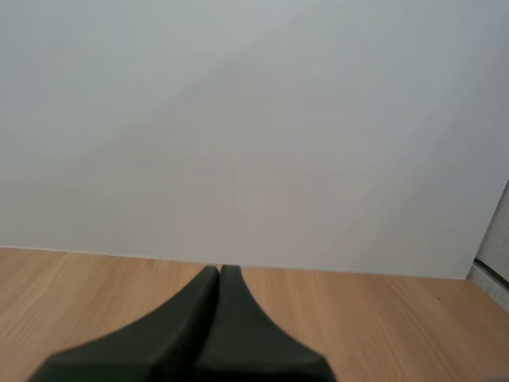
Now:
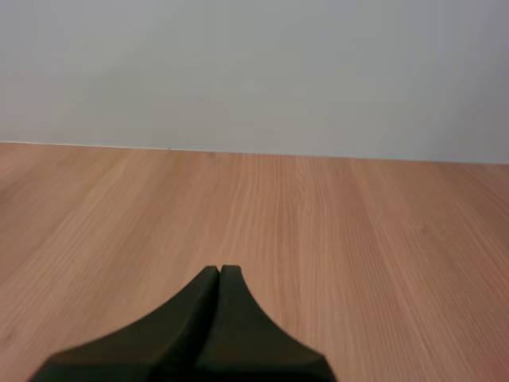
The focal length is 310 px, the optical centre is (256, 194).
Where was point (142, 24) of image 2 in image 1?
[90, 140]
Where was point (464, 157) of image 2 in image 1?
[388, 269]
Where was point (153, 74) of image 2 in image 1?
[96, 183]
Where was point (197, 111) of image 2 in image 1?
[139, 219]
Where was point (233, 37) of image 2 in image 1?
[179, 158]
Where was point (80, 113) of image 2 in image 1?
[11, 213]
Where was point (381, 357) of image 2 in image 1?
out of view
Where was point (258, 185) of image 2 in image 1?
hidden
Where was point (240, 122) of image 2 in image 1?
[182, 232]
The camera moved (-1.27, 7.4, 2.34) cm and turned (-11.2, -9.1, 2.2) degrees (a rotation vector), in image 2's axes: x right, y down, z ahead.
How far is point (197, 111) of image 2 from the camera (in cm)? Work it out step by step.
Same point in image 1: (139, 219)
Lens distortion: small
Corrected for the turn = (139, 219) rotated by (11.2, 9.1, -2.2) degrees = (192, 162)
Disparity in y = 162 - 111 = 51 px
Pixels from centre = 162 - 194 = -32 px
Depth = (focal length × move down - pixels from centre × move ahead) / disparity = (310 × 7.4 - (-32) × 2.34) / 51 = (2294 - (-74.88)) / 51 = 2368.88 / 51 = 46.4 cm
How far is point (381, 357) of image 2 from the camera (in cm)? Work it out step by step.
Same point in image 1: out of view, so can't triangulate
Depth by eye ≈ 22.0 cm
